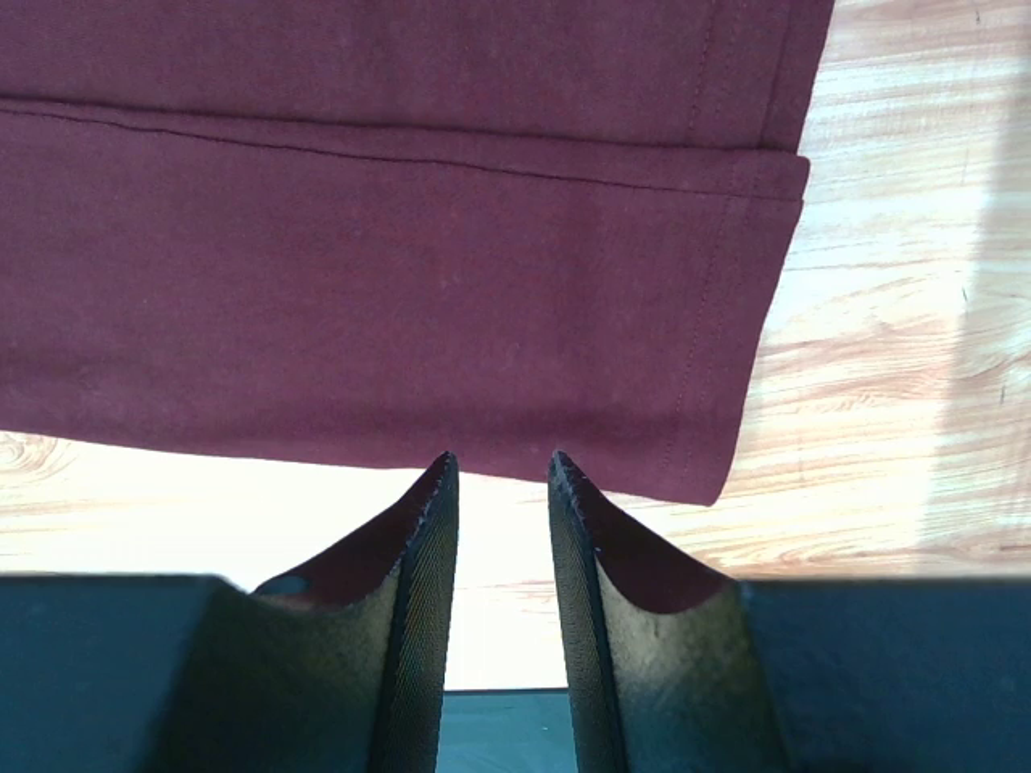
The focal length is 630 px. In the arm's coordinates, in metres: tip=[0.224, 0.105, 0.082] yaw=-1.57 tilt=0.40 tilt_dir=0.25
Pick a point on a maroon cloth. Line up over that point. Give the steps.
Maroon cloth: pixel (374, 234)
Going straight down, the gripper lands at: (525, 355)
Error right in the picture: about -0.047 m
Error up in the picture: about 0.039 m
Picture right, in the arm's axes = (cos(yaw), sin(yaw)) = (cos(-1.57), sin(-1.57)) = (0.001, -1.000)
Picture up, in the arm's axes = (-sin(yaw), cos(yaw)) = (1.000, 0.001)
Move = error right * picture right + error up * picture up = -0.047 * (0.001, -1.000) + 0.039 * (1.000, 0.001) = (0.039, 0.047) m
Goal = tip + move = (0.224, 0.105) + (0.039, 0.047) = (0.263, 0.152) m
Length of the move = sqrt(0.039^2 + 0.047^2) = 0.061 m
Lined up before moving (within 0.02 m)? 0.061 >= 0.02, so no
